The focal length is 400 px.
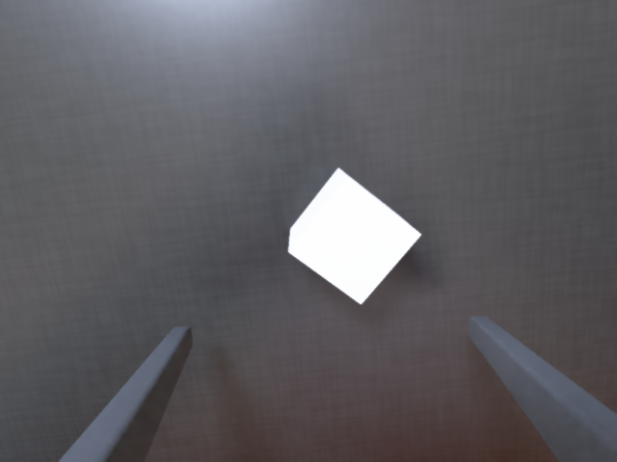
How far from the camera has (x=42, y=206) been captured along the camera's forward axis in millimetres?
151

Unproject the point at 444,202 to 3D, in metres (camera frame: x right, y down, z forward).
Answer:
(0.053, -0.011, 0.154)

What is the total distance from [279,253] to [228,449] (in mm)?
96

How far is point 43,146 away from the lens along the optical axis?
14.6cm

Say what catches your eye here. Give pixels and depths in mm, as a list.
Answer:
- cube (350,237): 126 mm

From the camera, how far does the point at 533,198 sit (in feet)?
0.507

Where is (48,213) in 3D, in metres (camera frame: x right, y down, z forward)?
(-0.099, -0.007, 0.152)

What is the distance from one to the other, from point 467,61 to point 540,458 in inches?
7.07

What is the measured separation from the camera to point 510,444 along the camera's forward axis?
18.3 centimetres

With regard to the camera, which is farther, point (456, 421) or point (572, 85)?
point (456, 421)

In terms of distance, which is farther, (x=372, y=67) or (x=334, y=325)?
(x=334, y=325)

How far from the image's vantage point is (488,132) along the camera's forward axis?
14.8 centimetres

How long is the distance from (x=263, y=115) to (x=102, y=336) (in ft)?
0.367

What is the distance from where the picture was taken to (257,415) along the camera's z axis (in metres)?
0.176

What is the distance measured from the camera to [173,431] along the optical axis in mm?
177

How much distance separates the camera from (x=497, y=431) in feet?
0.594

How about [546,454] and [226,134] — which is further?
[546,454]

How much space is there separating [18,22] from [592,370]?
10.29 inches
